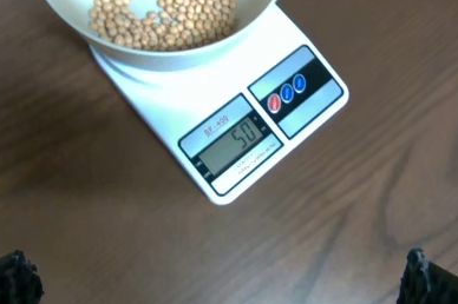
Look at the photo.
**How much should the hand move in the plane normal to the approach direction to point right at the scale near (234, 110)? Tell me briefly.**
Move 1.0 cm right and 3.7 cm down.

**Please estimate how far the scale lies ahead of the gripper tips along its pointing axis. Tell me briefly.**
It's 21.5 cm.

